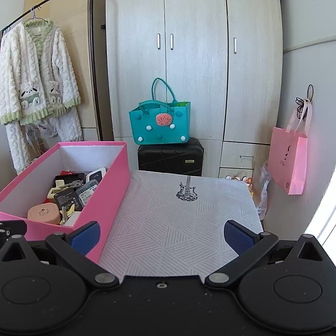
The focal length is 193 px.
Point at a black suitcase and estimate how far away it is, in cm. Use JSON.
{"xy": [170, 157], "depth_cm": 101.2}
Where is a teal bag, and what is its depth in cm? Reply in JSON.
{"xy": [161, 124], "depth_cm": 94.6}
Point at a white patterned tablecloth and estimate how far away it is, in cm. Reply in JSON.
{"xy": [180, 222], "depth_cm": 38.3}
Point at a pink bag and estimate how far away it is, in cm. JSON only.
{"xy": [289, 163], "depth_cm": 72.4}
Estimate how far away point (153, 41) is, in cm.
88.4
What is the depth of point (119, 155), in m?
0.401
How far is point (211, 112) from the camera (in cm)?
107.0
